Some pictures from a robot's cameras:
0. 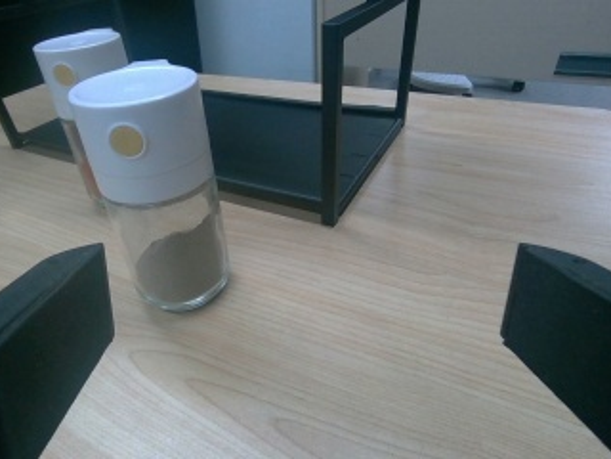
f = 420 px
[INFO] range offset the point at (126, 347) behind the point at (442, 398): 35 millimeters
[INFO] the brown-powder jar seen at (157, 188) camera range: 198 millimeters
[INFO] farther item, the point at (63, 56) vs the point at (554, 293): the point at (63, 56)
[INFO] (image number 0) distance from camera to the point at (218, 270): 254 millimeters
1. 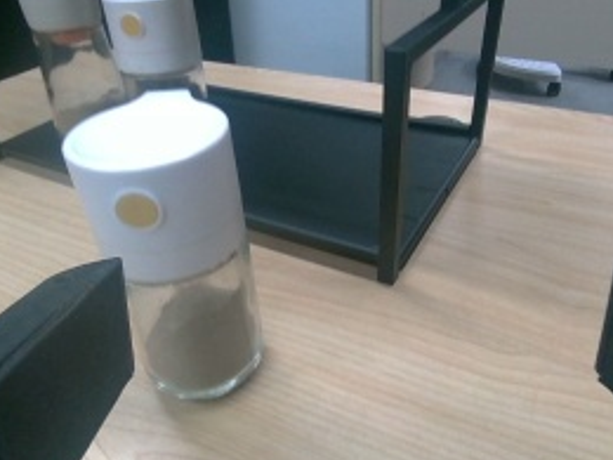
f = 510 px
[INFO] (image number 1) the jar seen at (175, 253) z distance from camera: 198 millimeters
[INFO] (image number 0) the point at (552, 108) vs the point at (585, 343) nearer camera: the point at (585, 343)
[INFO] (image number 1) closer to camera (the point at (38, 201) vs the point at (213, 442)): the point at (213, 442)
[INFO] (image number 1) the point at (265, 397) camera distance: 265 millimeters
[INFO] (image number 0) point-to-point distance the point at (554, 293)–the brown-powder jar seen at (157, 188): 169 millimeters
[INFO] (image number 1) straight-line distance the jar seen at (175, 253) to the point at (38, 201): 315 millimeters
